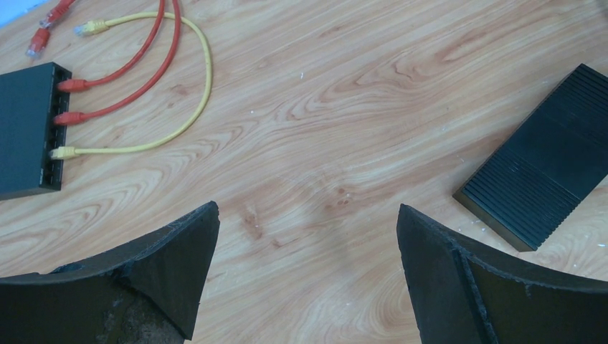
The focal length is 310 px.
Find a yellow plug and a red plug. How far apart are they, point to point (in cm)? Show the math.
Yellow plug: pixel (94, 26), depth ≈ 39.6 cm
Red plug: pixel (68, 118), depth ≈ 36.5 cm
Difference across the image ≈ 12.5 cm
Depth difference = 39.6 − 36.5 = 3.1 cm
Total distance = √(difference across the image² + depth difference²) = √(12.5² + 3.1²) = 12.9 cm
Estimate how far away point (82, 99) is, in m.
0.385
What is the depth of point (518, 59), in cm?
27.8
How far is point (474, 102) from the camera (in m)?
0.278
